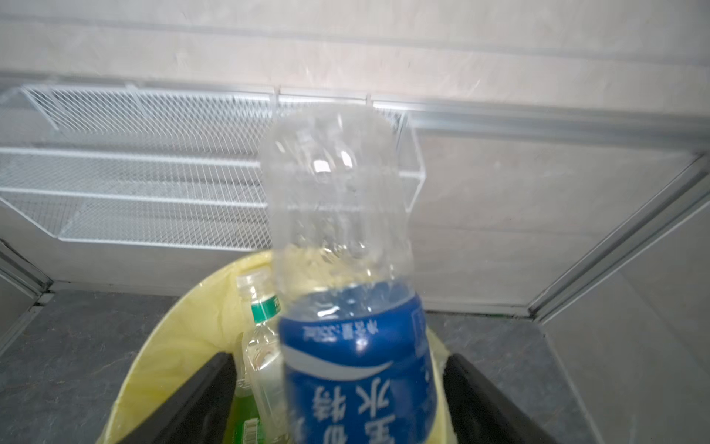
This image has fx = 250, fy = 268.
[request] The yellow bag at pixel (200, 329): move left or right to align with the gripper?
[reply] right
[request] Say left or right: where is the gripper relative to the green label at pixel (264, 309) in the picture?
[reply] right
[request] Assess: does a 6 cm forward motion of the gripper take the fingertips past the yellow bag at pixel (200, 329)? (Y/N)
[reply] N.
